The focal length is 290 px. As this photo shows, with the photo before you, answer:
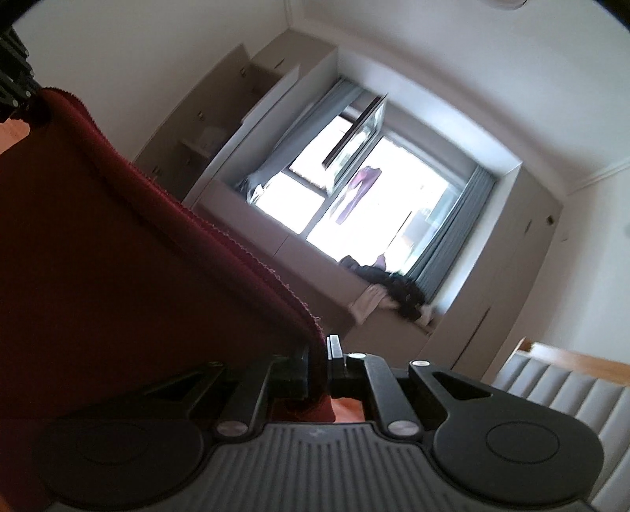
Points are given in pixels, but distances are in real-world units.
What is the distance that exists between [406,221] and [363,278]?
1191 millimetres

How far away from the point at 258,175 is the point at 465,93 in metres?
1.853

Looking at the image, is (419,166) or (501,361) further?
(419,166)

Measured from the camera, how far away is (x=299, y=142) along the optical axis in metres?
2.313

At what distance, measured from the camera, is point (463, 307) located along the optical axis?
180.9 cm

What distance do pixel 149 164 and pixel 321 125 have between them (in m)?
1.498

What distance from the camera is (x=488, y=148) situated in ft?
6.678

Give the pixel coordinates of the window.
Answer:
(378, 196)

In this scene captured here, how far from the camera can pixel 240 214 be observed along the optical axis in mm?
1891

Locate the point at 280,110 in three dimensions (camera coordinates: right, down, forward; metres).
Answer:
(-0.303, -1.300, 2.040)

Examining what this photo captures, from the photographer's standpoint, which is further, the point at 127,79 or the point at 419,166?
the point at 419,166

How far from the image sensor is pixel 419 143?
2437 millimetres

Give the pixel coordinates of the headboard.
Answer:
[559,390]

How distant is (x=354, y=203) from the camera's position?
283.6cm

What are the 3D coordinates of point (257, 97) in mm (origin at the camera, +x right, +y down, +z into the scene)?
(-579, -1679, 2360)

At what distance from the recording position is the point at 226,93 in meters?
2.027

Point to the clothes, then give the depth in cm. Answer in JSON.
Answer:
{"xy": [398, 288], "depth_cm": 182.4}

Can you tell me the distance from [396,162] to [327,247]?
1.166m

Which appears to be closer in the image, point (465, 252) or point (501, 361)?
point (501, 361)

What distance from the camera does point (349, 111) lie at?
250.7 centimetres
